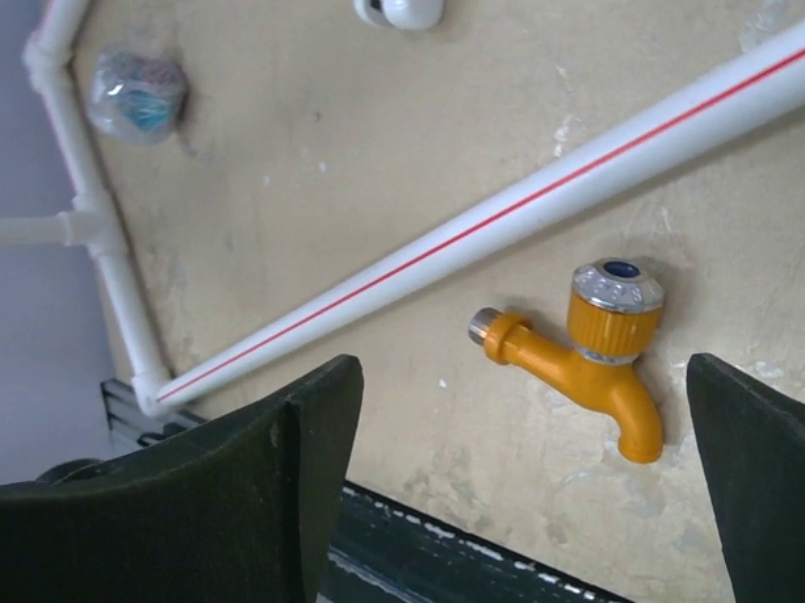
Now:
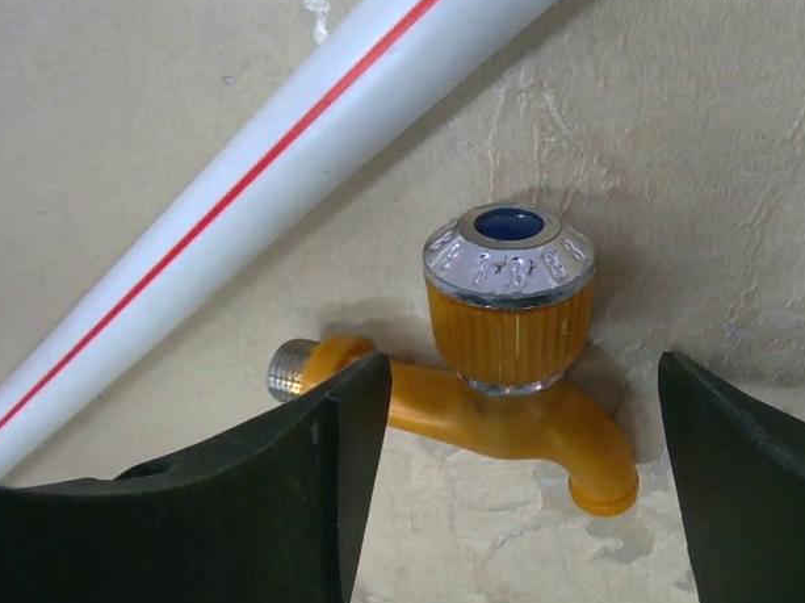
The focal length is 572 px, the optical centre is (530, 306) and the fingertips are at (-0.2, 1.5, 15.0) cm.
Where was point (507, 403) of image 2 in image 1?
[594, 369]
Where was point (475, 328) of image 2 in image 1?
[587, 316]
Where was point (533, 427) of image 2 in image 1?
[607, 389]
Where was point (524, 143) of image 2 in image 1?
[646, 231]
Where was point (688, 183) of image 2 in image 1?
[729, 275]
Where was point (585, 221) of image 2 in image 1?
[667, 281]
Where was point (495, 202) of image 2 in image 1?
[622, 258]
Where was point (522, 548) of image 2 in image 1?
[580, 488]
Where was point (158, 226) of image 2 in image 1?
[444, 227]
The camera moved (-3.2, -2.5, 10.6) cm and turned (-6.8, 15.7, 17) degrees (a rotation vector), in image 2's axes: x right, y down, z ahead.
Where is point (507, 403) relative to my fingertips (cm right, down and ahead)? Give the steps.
Match in image 1: (594, 369)
Lens distortion: small
With the camera's turn undone = (594, 369) rotated by (6.8, -15.7, -17) degrees = (444, 303)
Shift in y = 303 - 403 = -100 px
Pixels from centre = 303 - 306 = -3 px
Depth = (focal length · move down - pixels from centre · move ahead) / shift = (572 · (-2.5) - (-3) · 10.6) / (-100) = (-1430 - (-31.8)) / (-100) = -1398.2 / (-100) = 14.0 cm
Right of the camera = (x - centre x) · depth / focal length = (507 - 530) · 14.0 / 572 = -0.6 cm
Down from the camera = (y - centre y) · depth / focal length = (403 - 306) · 14.0 / 572 = 2.4 cm
From the fingertips = (right, down, depth) - fingertips = (-0.6, 2.4, 14.0) - (-0.2, 1.5, 15.0) = (-0.4, 0.9, -1.0) cm
Between the fingers? yes
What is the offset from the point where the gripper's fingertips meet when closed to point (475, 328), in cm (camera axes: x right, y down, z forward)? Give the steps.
Match in image 1: (587, 316)
Lens distortion: small
With the camera's turn undone = (587, 316) rotated by (6.8, -15.7, -17) degrees = (421, 254)
Shift in y = 254 - 328 = -74 px
Pixels from centre = 254 - 306 = -52 px
Depth = (focal length · move down - pixels from centre · move ahead) / shift = (572 · (-2.5) - (-52) · 10.6) / (-74) = (-1430 - (-551.2)) / (-74) = -878.8 / (-74) = 11.9 cm
Right of the camera = (x - centre x) · depth / focal length = (475 - 530) · 11.9 / 572 = -1.1 cm
Down from the camera = (y - centre y) · depth / focal length = (328 - 306) · 11.9 / 572 = 0.5 cm
From the fingertips = (right, down, depth) - fingertips = (-1.1, 0.5, 11.9) - (-0.2, 1.5, 15.0) = (-0.9, -1.0, -3.1) cm
Between the fingers? no
